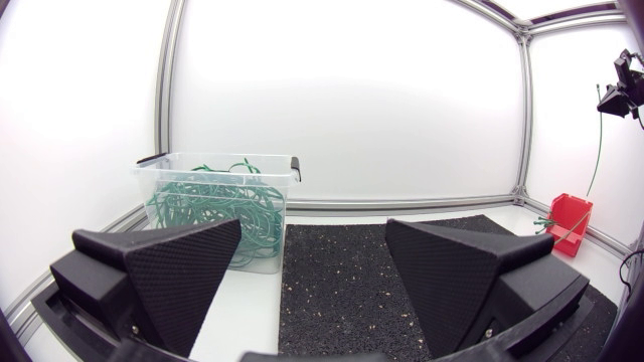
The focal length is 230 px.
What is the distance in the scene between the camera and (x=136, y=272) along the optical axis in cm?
3.8

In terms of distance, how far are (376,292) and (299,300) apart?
0.115 m

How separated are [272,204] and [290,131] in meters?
0.333

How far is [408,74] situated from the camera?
601 millimetres

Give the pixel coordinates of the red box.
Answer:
(569, 217)

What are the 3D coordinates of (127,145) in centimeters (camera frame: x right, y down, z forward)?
(-44.1, -4.4, 41.1)

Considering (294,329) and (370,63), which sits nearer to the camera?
(294,329)

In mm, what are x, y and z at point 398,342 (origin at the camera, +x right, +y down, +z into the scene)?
(101, 209, 192)

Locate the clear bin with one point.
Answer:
(217, 205)

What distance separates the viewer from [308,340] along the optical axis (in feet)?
0.668

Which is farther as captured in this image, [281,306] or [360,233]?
[360,233]

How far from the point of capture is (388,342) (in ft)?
0.640

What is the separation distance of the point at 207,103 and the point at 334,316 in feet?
1.938

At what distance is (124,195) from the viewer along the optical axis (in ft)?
1.321

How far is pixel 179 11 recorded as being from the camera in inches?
18.82

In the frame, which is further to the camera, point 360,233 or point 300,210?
point 300,210

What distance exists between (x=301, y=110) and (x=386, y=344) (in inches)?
21.81

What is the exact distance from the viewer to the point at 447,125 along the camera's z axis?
25.18 inches

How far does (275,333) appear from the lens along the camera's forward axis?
0.220 m
